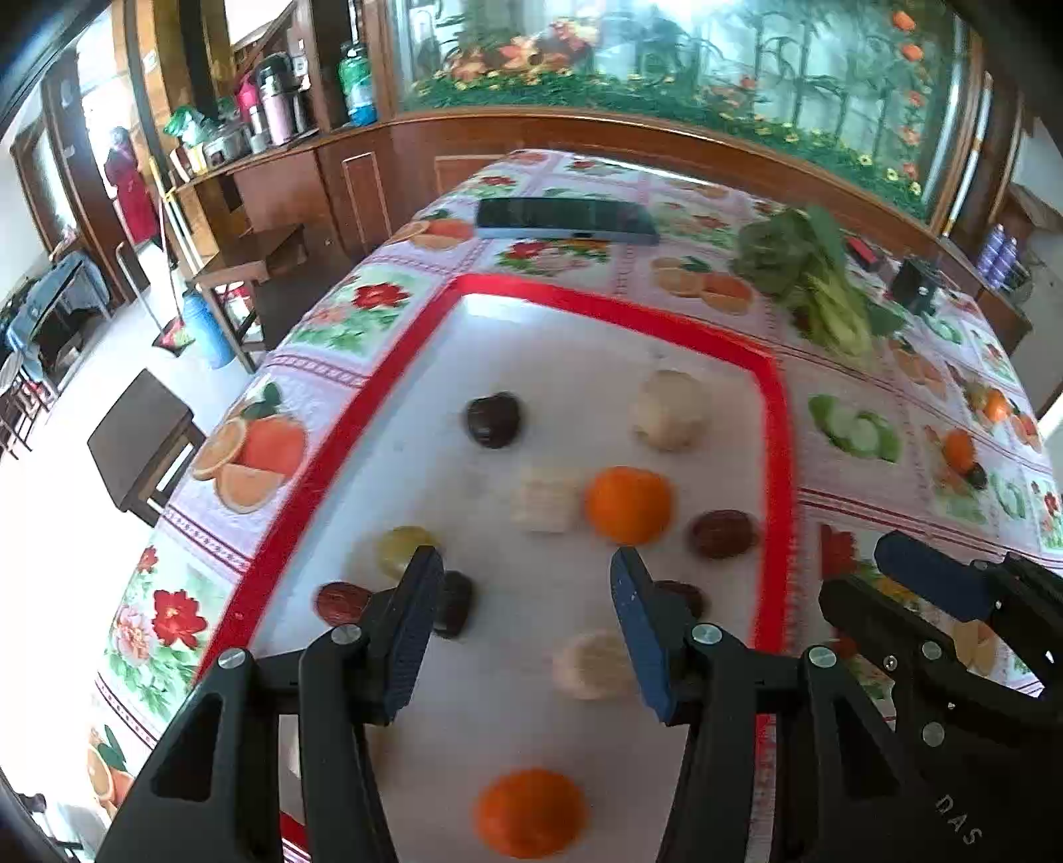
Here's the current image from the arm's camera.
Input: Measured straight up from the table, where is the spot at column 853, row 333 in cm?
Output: 3.0 centimeters
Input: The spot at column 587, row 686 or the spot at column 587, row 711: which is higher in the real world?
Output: The spot at column 587, row 686
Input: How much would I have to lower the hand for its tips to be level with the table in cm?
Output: 3.6 centimeters
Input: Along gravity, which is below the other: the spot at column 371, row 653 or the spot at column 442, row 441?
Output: The spot at column 442, row 441
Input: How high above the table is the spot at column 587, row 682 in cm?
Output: 2.7 centimeters
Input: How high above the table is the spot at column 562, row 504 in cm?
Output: 2.0 centimeters
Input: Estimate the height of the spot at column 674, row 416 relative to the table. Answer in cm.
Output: 2.7 centimeters
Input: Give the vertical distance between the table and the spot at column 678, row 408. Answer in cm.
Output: 2.8 centimeters
